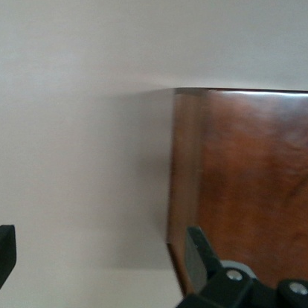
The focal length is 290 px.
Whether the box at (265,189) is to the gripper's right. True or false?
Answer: True.
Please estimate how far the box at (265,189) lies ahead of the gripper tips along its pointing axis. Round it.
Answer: About 24 centimeters.
